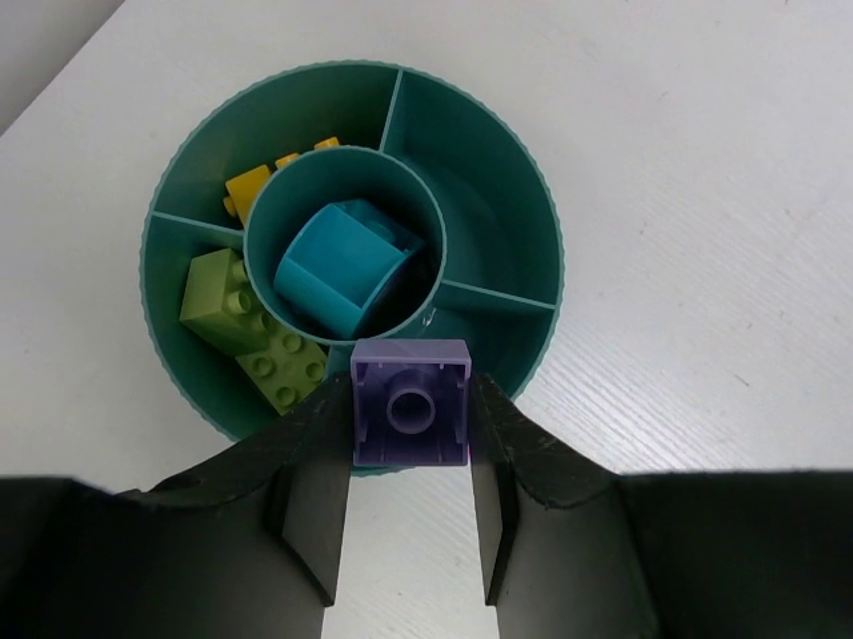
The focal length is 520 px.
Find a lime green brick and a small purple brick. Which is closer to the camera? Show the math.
Lime green brick: at (223, 312), depth ≈ 19.6 cm
Small purple brick: at (409, 382), depth ≈ 13.9 cm
Comparison: 13.9 < 19.6
Answer: small purple brick
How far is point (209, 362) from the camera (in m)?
0.204
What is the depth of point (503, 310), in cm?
20.5
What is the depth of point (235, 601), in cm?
6.4
